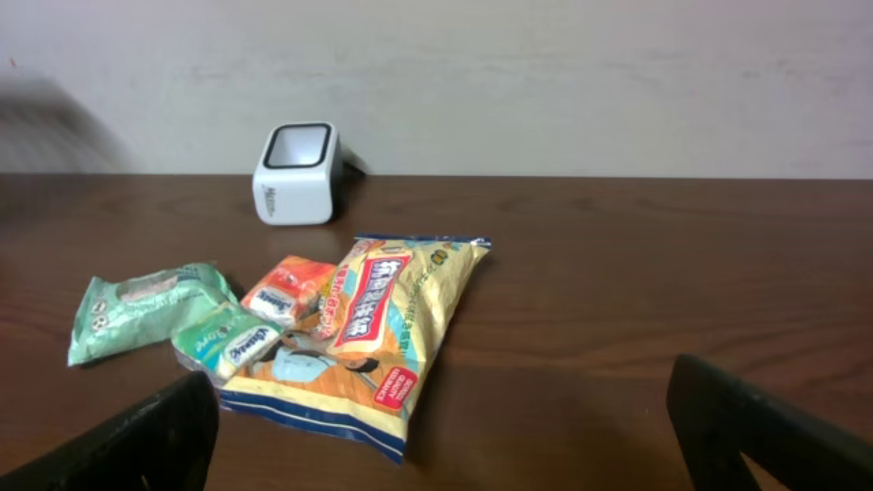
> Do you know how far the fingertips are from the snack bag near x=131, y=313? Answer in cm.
33 cm.
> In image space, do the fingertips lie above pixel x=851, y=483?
Yes.
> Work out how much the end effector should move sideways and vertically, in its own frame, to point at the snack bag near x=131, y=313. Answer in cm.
23 cm to the left / 12 cm down.
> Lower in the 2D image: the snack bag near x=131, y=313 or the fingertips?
The fingertips.
